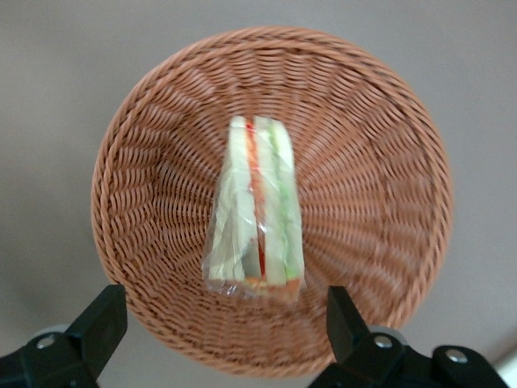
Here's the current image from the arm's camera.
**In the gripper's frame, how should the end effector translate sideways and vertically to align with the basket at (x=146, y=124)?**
7.8 cm left; 7.9 cm up

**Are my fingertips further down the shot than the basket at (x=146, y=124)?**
yes

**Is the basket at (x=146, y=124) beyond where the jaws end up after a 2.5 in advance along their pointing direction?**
yes

